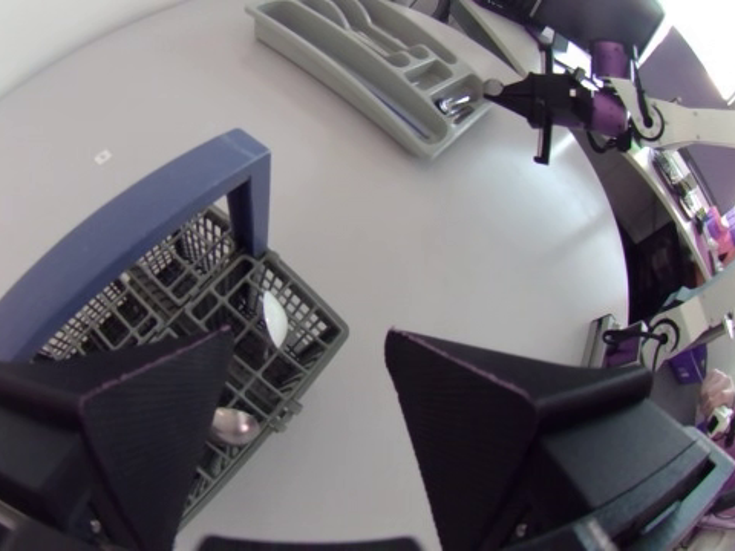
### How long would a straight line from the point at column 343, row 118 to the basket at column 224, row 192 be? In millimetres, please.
Roughly 362 millimetres.

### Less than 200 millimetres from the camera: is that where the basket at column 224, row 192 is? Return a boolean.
True

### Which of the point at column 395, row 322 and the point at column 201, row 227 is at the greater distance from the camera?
The point at column 395, row 322 is more distant.

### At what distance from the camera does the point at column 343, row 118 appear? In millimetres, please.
Somewhere near 413 millimetres.

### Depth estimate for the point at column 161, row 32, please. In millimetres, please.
Somewhere near 375 millimetres.

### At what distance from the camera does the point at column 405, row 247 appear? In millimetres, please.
Maybe 368 millimetres.

